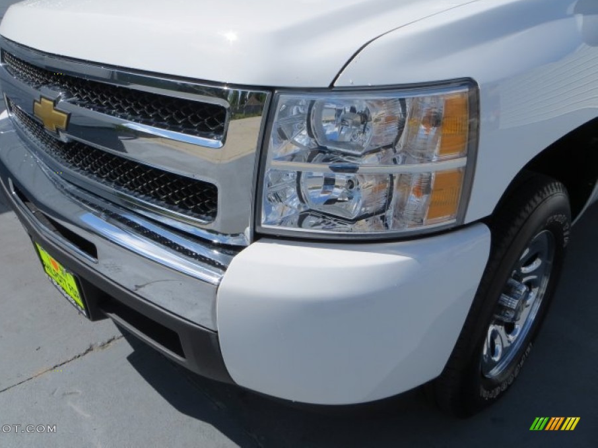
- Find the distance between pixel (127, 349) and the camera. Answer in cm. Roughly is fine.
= 256
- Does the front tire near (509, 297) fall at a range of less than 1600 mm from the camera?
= No.
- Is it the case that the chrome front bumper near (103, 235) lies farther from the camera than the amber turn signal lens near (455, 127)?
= Yes.
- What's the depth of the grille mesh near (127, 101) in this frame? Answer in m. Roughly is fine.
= 1.88
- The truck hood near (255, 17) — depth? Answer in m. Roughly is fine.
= 1.74
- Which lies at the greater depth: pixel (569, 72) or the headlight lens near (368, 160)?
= pixel (569, 72)
